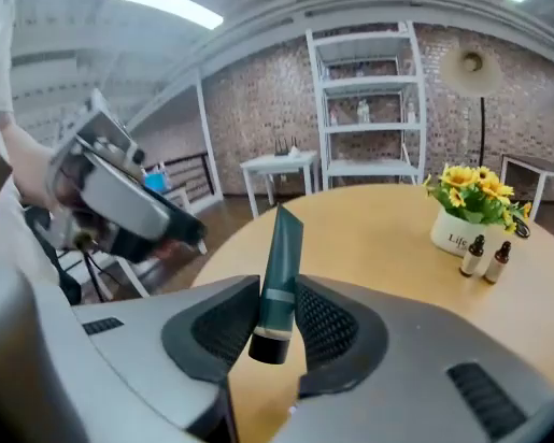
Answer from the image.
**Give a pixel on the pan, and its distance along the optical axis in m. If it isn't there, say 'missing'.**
missing

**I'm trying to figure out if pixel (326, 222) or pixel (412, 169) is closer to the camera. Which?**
Pixel (326, 222) is the nearer one.

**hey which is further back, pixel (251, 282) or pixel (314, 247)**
Pixel (314, 247).

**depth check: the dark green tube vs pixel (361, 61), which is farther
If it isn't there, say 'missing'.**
Pixel (361, 61), I'd say.

